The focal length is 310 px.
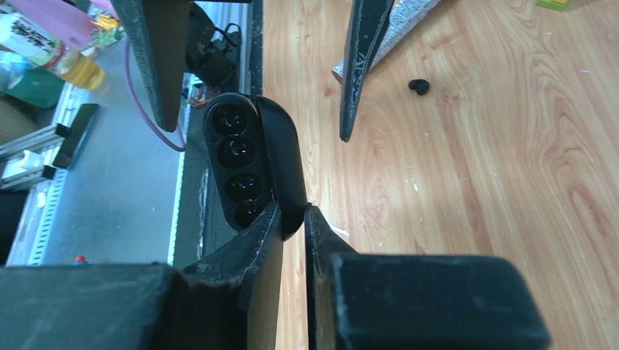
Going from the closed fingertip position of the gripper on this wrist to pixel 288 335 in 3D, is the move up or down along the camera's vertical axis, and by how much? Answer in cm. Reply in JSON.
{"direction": "down", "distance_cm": 17.5}

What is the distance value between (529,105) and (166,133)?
22.50 inches

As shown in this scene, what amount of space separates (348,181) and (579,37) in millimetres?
309

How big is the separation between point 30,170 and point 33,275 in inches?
36.19

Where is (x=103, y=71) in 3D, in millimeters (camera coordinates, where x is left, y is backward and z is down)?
(518, -792, -259)

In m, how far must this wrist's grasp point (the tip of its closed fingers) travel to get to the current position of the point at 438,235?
0.250

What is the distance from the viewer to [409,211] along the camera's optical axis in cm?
36.3

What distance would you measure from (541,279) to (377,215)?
168mm

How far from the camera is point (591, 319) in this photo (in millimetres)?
269

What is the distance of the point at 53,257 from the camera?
60.3 centimetres

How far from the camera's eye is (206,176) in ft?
1.665

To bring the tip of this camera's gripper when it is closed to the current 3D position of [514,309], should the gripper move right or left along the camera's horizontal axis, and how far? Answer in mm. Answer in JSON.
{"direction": "right", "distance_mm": 27}

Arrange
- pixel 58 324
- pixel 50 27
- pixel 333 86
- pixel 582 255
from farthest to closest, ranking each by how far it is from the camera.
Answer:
pixel 50 27 → pixel 333 86 → pixel 582 255 → pixel 58 324

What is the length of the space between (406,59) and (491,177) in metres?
0.201

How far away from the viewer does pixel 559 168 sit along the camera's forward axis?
0.317 metres

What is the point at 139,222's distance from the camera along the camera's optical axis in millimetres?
538

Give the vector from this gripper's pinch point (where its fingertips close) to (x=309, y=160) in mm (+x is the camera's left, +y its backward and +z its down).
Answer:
(-11, -295, -36)

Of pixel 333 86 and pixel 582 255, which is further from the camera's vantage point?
pixel 333 86

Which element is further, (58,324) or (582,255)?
(582,255)

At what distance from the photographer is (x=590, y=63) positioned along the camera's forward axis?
340 mm

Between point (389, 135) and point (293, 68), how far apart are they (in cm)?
21.3

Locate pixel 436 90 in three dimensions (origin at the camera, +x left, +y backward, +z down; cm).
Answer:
(-16.8, -40.3, -10.7)

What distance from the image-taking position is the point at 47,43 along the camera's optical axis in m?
0.671

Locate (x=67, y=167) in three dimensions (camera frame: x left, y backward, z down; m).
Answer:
(0.537, -0.697, -0.013)

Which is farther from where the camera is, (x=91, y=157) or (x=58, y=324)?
(x=91, y=157)

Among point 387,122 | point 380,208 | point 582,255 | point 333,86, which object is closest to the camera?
point 582,255

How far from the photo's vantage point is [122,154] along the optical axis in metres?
0.629
